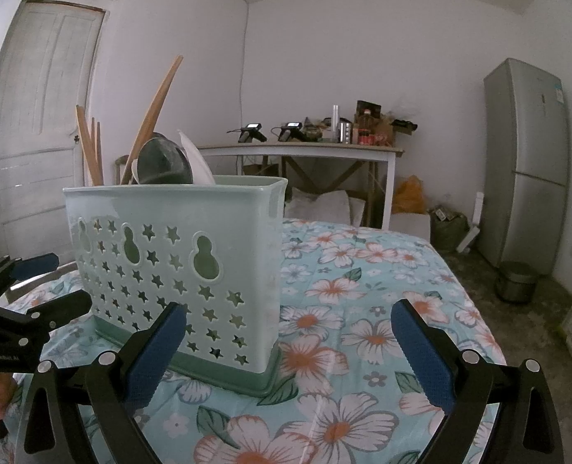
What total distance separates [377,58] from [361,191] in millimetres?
1348

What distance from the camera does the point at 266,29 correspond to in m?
2.239

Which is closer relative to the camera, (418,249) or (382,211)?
(418,249)

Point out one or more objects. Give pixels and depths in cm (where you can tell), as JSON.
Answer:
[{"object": "white side table", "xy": [304, 153], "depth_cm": 117.7}, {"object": "grey fridge", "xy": [527, 161]}]

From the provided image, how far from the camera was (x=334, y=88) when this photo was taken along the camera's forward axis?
6.995 ft

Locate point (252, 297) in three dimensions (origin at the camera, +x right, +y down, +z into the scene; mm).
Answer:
(-18, 35, 133)

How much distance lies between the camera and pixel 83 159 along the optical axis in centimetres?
141.0

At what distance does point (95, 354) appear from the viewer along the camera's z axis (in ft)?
0.502

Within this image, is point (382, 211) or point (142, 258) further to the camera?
point (382, 211)

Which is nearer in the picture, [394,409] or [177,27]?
[394,409]

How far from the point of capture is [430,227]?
1.765 metres

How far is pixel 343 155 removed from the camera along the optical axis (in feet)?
3.646

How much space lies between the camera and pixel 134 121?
1.539 metres

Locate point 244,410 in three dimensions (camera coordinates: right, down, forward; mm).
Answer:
(-27, 117, 135)

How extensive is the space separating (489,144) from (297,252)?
2.269 metres

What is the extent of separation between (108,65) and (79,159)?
0.731m

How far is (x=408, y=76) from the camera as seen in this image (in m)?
1.819

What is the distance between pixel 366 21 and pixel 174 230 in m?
2.843
